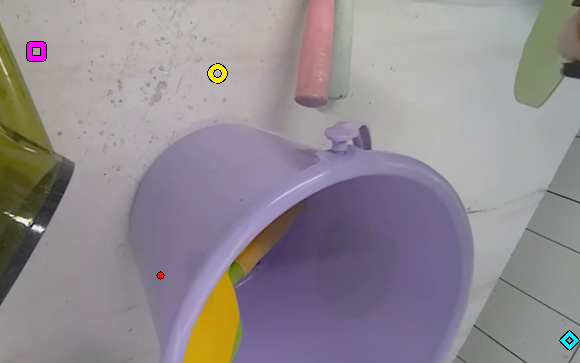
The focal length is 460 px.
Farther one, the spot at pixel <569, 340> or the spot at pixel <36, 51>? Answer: The spot at pixel <569, 340> is further.
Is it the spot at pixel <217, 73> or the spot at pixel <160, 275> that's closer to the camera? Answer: The spot at pixel <160, 275> is closer to the camera.
